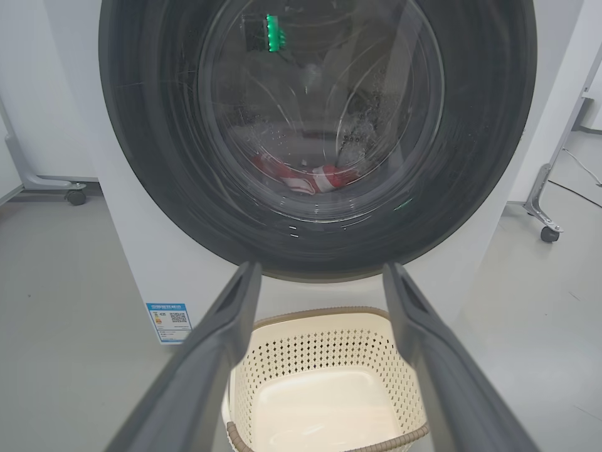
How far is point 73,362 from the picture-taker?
56.9cm

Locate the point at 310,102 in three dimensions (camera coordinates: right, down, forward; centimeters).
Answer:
(1.4, -17.1, 42.9)

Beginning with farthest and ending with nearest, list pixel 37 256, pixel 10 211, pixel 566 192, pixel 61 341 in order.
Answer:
pixel 566 192, pixel 10 211, pixel 37 256, pixel 61 341

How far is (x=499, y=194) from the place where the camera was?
0.416m

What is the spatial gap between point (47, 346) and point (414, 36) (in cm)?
80.3

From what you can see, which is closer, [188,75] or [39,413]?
[188,75]

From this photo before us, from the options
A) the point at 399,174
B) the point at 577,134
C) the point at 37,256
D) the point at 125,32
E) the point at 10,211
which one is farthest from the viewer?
the point at 577,134

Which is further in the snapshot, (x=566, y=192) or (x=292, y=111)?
(x=566, y=192)

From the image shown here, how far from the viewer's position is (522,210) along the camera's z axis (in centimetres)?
115.8

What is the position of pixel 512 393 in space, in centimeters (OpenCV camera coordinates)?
(39.1, 31.2, 50.9)

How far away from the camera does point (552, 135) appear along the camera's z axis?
0.918m

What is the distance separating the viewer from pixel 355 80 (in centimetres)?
40.0

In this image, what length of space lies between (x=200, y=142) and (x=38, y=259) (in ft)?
2.414

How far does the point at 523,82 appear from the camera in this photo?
0.985 ft

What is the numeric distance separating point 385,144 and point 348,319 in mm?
291

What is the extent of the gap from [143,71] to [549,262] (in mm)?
1118

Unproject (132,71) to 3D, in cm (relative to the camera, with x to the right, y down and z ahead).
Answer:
(-16.5, -15.2, 31.5)

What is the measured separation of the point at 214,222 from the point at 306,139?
0.605ft

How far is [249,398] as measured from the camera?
0.476m

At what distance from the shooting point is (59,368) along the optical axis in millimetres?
558

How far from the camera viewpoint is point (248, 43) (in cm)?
36.8

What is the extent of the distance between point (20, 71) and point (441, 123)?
44.05 inches
